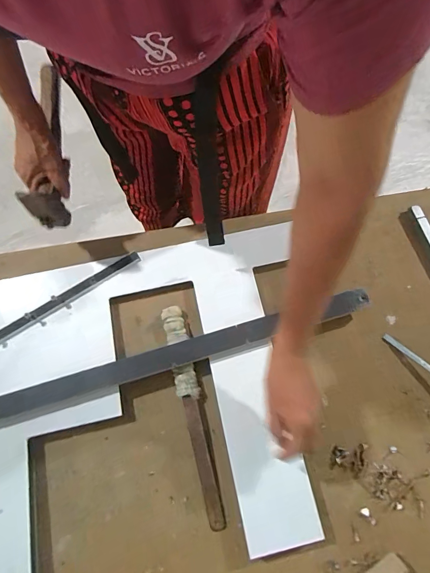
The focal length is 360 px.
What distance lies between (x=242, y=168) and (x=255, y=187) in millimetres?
81

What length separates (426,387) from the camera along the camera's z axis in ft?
1.768

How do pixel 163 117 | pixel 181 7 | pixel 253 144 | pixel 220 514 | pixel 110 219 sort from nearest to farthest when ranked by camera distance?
pixel 181 7
pixel 163 117
pixel 253 144
pixel 220 514
pixel 110 219

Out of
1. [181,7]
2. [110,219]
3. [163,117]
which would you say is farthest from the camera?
[110,219]

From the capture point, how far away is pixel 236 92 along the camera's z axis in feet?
1.117

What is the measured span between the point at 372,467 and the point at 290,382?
0.222m

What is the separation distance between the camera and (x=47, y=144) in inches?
19.27

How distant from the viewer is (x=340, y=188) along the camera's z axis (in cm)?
28.2

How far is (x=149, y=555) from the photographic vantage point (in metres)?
0.482

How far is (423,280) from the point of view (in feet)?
1.892

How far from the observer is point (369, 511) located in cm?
49.2

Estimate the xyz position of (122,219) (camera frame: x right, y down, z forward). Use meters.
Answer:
(-0.333, -0.243, 1.289)

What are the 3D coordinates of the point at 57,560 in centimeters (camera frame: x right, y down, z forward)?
(-20.0, 35.0, 47.9)

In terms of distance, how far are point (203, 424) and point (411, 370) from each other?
32.6cm

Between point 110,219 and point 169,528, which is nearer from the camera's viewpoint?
point 169,528

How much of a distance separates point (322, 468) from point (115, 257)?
442 mm

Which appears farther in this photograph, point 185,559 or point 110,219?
point 110,219

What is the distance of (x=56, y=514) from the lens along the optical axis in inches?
19.38

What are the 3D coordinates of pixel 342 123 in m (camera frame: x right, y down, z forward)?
(0.093, -0.119, 0.252)

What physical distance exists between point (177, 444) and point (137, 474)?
0.215ft

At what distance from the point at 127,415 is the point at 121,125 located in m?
0.406

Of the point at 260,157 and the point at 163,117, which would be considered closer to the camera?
the point at 163,117

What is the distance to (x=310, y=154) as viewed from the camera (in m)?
0.293
